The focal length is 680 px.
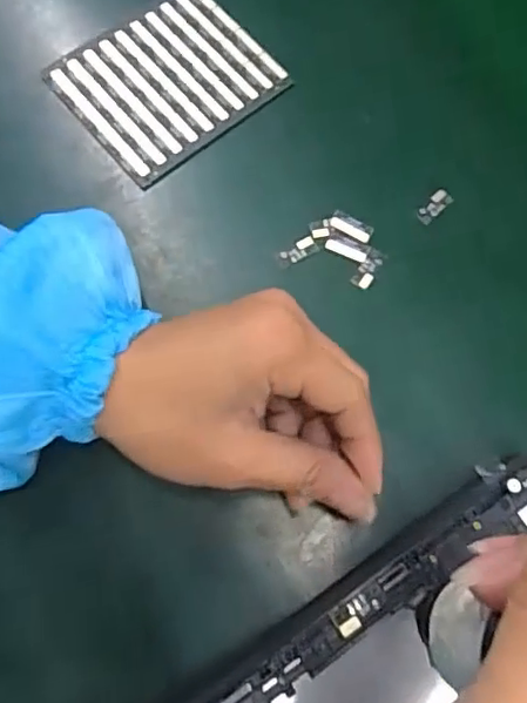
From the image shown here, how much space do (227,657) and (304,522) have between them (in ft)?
0.19

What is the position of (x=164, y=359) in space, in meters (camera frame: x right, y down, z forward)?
(-0.035, 0.000, 0.253)

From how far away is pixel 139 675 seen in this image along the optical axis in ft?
0.93

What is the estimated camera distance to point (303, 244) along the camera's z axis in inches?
12.76

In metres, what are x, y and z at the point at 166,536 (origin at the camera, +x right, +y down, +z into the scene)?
(-0.039, 0.073, 0.302)

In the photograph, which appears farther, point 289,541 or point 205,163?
point 205,163

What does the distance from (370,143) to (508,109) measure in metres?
0.11

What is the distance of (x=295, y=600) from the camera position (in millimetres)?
291

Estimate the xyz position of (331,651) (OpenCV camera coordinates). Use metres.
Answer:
(0.026, 0.104, 0.264)

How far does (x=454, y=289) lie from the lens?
1.109 feet

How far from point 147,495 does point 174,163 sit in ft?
0.51

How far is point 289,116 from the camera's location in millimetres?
337

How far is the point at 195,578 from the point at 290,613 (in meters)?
0.04

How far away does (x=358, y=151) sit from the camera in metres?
0.33

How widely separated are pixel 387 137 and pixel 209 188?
9.5 cm

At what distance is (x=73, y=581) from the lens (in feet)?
0.98

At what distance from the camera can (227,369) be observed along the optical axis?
0.806 ft

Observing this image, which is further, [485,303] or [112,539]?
[485,303]

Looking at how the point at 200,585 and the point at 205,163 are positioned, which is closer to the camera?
the point at 200,585

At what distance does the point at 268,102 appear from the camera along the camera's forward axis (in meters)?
0.34

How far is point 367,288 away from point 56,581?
18.1cm
